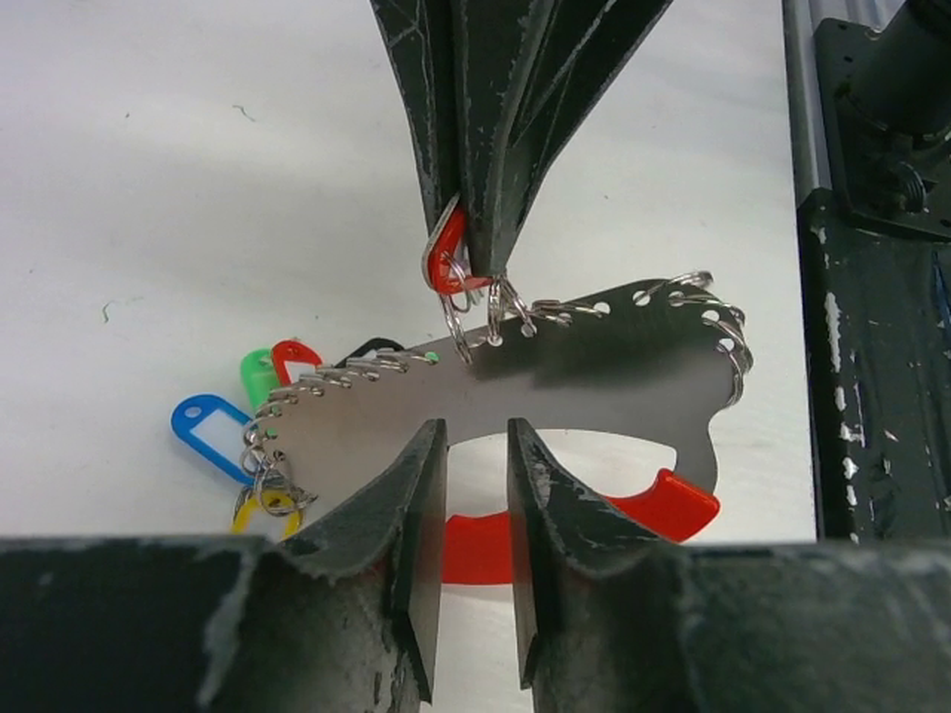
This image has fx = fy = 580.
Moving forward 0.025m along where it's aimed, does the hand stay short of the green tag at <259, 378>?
yes
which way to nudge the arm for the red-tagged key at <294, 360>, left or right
left
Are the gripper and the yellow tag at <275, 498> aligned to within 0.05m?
no
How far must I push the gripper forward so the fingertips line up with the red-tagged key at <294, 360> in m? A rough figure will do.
0.07
